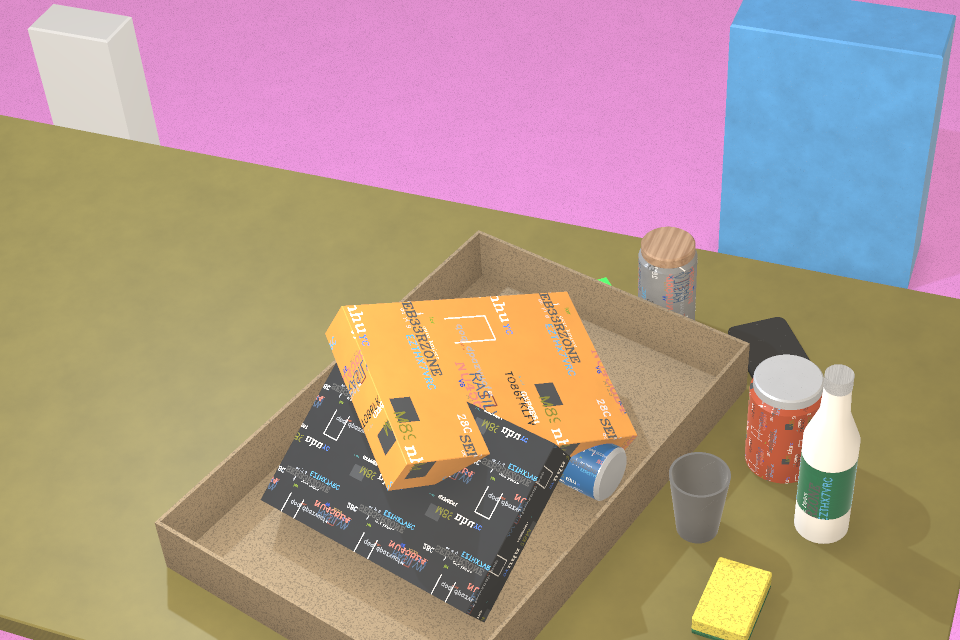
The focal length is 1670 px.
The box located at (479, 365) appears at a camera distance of 1.86 m.
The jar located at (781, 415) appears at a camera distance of 1.84 m.
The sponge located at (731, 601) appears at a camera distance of 1.76 m.
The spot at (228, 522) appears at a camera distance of 1.92 m.
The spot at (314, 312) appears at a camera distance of 2.18 m.
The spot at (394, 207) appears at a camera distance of 2.34 m.
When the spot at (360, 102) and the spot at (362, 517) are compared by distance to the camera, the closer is the spot at (362, 517).
